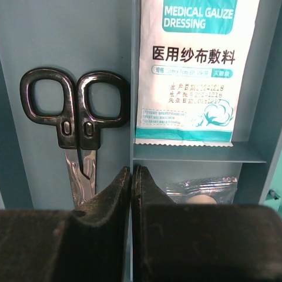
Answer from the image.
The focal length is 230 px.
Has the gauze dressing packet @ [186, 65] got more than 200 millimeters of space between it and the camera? no
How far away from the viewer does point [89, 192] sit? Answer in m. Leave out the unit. 0.158
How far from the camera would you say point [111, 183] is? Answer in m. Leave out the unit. 0.107
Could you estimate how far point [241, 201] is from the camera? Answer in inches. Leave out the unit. 6.1
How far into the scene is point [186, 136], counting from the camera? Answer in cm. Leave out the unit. 13.7
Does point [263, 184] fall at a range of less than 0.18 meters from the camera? yes
